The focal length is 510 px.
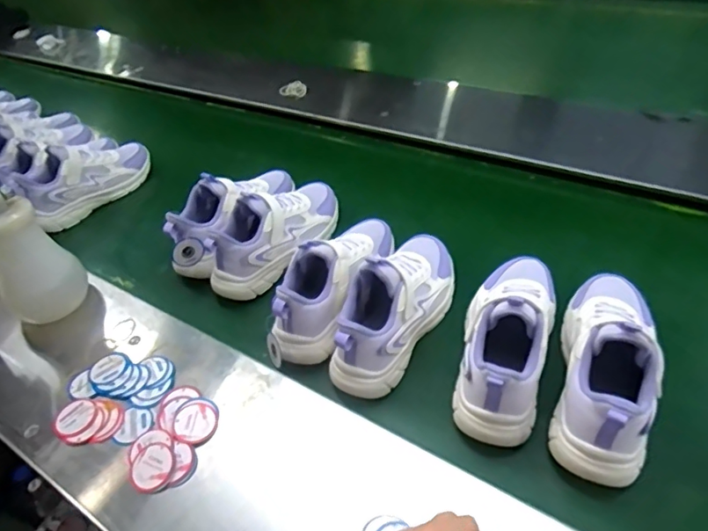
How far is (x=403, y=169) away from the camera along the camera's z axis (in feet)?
3.091

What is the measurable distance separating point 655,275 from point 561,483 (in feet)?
1.058

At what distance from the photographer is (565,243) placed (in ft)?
2.449

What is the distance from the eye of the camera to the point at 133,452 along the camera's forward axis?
0.531 metres

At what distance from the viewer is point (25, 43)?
1525 mm

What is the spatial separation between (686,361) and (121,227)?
2.929 feet

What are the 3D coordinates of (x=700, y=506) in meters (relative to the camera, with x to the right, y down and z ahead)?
(0.326, 0.228, 0.503)

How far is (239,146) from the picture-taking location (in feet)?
3.574

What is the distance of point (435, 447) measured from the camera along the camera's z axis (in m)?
0.561

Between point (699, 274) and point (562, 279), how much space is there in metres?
0.167

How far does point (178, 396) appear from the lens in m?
0.578

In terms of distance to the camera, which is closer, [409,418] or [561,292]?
[409,418]

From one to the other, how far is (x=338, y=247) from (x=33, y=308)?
41.9 cm

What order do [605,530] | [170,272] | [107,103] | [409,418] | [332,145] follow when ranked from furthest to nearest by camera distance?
[107,103] → [332,145] → [170,272] → [409,418] → [605,530]

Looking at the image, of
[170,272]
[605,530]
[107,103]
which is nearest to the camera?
[605,530]

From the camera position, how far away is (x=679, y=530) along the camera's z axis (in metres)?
0.488

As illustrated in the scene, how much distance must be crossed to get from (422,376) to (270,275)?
26.3 cm

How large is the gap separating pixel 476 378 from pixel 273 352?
0.245 meters

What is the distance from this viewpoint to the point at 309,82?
1.490 metres

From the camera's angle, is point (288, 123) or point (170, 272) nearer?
point (170, 272)

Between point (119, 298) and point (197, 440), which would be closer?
point (197, 440)

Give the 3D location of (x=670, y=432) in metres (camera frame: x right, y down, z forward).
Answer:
(0.330, 0.174, 0.554)

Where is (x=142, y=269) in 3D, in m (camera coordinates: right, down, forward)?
(-0.335, 0.006, 0.786)
